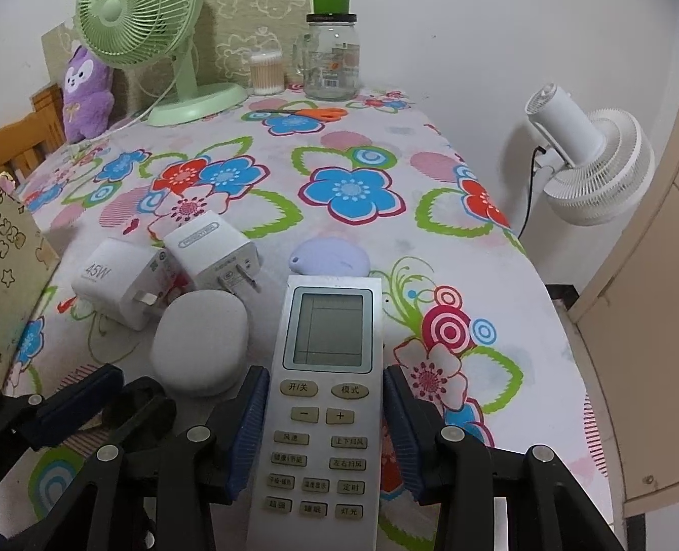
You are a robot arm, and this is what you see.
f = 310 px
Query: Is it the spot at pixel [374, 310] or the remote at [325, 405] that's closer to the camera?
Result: the remote at [325, 405]
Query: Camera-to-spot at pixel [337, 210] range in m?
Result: 0.220 m
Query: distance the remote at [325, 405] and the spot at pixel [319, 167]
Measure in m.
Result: 0.213 m
